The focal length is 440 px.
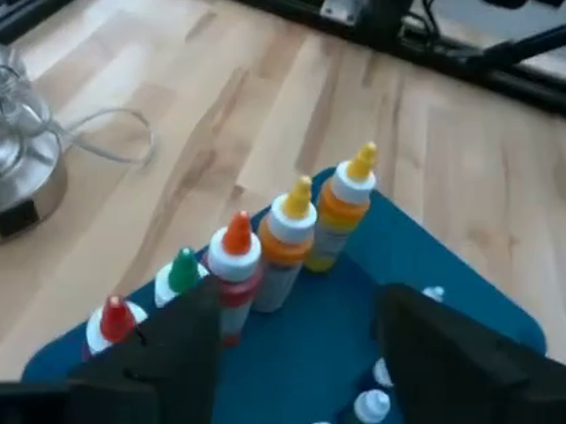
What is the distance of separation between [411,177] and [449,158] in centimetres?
6.6

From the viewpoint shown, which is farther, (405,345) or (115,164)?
(115,164)

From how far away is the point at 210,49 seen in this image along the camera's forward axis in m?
0.52

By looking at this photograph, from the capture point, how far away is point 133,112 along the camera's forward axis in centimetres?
41.7

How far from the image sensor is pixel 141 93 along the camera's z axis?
0.44 meters

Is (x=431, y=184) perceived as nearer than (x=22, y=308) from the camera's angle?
No

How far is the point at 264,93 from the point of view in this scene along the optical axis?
485 millimetres

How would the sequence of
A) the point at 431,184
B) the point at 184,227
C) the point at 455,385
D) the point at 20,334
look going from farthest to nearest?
1. the point at 431,184
2. the point at 184,227
3. the point at 20,334
4. the point at 455,385

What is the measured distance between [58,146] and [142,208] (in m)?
0.08

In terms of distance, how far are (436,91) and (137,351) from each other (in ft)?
1.91

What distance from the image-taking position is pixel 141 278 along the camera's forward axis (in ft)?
1.03

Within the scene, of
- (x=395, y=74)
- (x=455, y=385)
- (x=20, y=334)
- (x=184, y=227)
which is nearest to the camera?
(x=455, y=385)

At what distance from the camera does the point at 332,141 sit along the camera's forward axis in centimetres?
46.2

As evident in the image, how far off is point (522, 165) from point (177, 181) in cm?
39.2

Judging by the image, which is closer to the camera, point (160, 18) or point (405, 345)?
point (405, 345)

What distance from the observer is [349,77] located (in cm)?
54.5

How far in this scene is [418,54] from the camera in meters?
0.60

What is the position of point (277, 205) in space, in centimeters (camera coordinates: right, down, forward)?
(-0.3, -0.3, 25.4)

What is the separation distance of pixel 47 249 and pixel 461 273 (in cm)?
29.6

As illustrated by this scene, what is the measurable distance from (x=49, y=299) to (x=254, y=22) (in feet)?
1.44

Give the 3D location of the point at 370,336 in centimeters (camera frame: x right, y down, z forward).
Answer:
(6.5, 9.3, 32.6)

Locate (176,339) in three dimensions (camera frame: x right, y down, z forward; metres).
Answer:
(-0.017, 0.021, 0.069)

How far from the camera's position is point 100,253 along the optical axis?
0.32 meters
